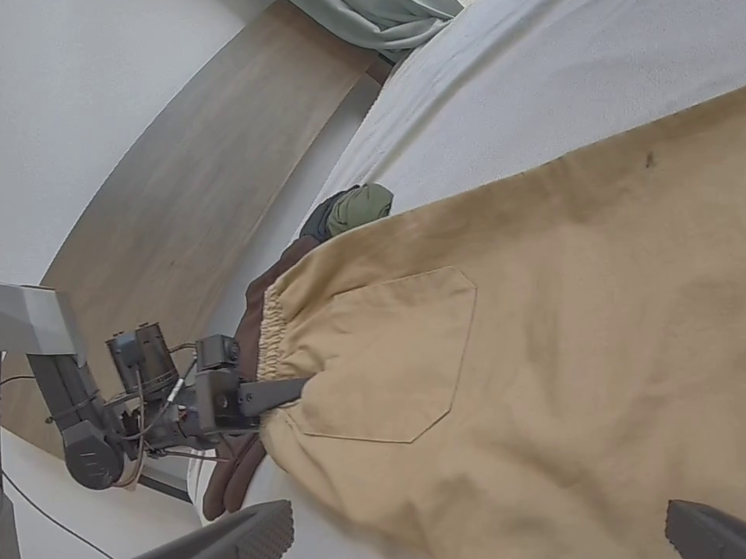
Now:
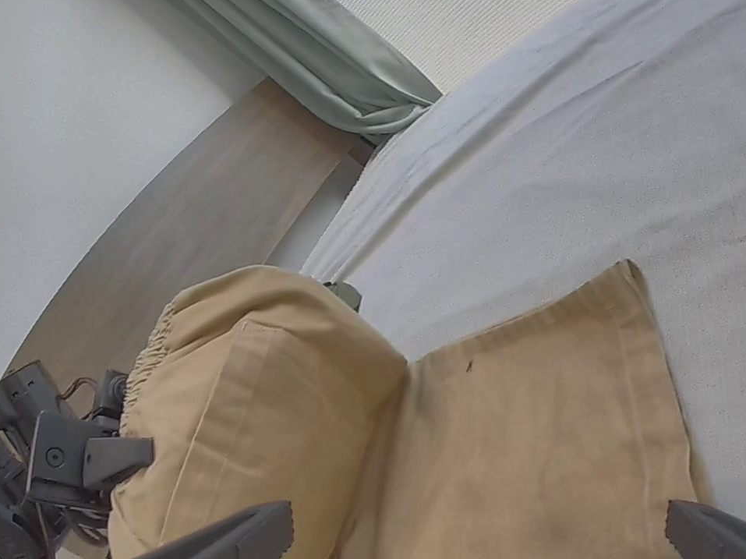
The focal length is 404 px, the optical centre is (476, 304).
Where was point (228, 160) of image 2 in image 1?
[244, 82]
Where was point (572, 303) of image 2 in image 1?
[634, 152]
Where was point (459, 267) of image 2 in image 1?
[501, 147]
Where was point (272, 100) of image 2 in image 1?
[287, 19]
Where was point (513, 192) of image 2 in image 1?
[555, 74]
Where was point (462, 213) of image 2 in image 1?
[500, 101]
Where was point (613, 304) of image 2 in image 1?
[679, 147]
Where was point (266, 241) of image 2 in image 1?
[287, 160]
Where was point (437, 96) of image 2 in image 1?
[459, 8]
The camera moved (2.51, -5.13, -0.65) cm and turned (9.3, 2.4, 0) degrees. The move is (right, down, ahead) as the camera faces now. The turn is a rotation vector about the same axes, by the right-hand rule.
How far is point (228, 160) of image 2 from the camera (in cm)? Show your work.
Match in image 1: (244, 82)
Lens distortion: too large to triangulate
Estimated depth ≈ 104.0 cm
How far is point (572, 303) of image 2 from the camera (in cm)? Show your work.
Match in image 1: (634, 152)
Lens distortion: too large to triangulate
Estimated depth ≈ 24.1 cm
